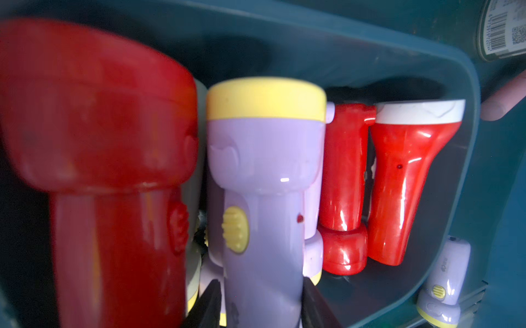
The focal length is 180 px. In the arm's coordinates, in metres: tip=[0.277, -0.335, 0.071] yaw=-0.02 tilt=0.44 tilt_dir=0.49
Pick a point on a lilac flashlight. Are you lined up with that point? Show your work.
Lilac flashlight: at (264, 170)
Where the gripper would land: (260, 277)
Error right in the picture ≈ -0.005 m (as if seen from straight overhead; perspective puts the point's pixel right of the landing spot)
Error up in the picture ≈ 0.058 m
Picture right, in the arm's axes = (cos(yaw), sin(yaw)) = (cos(-0.02), sin(-0.02)) = (1.000, -0.020)
Picture up, in the arm's axes = (-sin(yaw), cos(yaw)) = (0.020, 1.000)
Move = error right × picture right + error up × picture up = -0.005 × (1.000, -0.020) + 0.058 × (0.020, 1.000) = (-0.004, 0.058) m
Target = tip + move = (0.277, -0.335) + (-0.004, 0.058) = (0.273, -0.277) m
Distance to move = √((-0.004)² + 0.058²) = 0.058 m
Lined up (within 0.02 m)? 0.058 ≥ 0.02, so no
